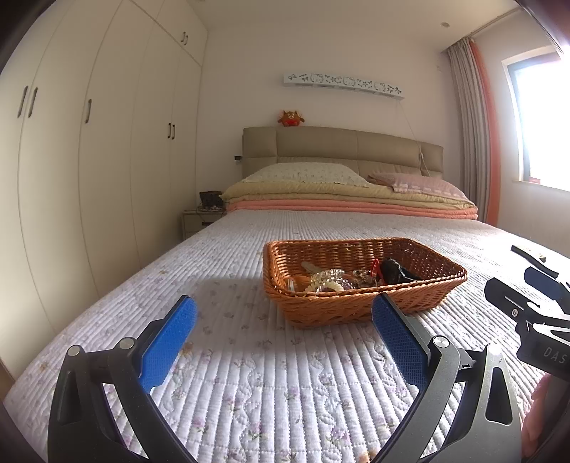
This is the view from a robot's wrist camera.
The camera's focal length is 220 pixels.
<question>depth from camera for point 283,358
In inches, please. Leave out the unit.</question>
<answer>8</answer>
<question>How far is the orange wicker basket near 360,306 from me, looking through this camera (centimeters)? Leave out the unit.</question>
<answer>22</answer>
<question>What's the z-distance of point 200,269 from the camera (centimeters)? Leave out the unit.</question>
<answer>40</answer>
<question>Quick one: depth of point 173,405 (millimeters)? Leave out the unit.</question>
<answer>124</answer>
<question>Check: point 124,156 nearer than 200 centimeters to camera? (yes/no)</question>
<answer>Yes</answer>
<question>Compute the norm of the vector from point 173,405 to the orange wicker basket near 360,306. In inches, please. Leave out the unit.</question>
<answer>8</answer>
